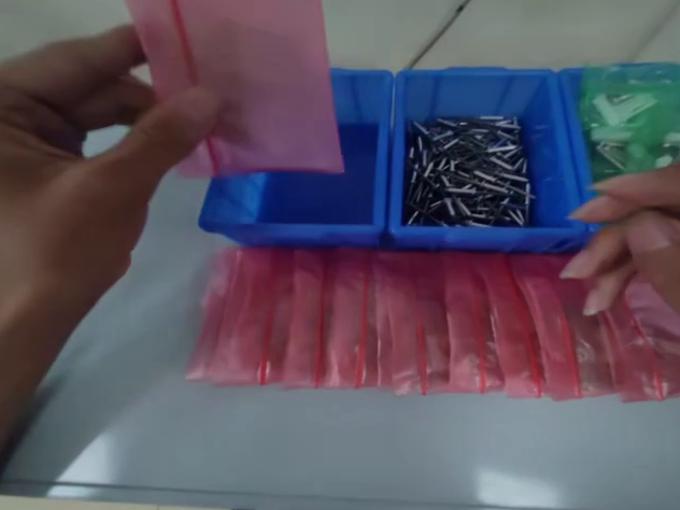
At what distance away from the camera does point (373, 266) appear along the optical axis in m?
0.202

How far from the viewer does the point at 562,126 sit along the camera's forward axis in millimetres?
181

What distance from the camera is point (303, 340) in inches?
7.33

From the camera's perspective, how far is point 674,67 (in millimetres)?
180

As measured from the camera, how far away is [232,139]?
163 millimetres

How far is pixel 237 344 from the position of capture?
191 mm

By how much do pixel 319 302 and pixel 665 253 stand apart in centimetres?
15.4

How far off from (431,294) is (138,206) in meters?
0.147

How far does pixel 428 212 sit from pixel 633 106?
0.139m

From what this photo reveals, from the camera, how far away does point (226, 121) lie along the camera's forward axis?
160 millimetres

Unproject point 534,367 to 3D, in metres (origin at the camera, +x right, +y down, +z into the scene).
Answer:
(0.101, 0.078, 0.162)

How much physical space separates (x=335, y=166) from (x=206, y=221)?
0.259ft

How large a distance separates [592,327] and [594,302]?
56mm

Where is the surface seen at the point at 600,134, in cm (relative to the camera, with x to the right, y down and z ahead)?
(14.9, -9.2, 18.1)

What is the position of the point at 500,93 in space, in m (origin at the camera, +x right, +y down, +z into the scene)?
(0.106, -0.141, 0.217)

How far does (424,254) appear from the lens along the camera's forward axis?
8.07 inches

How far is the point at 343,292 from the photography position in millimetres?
193
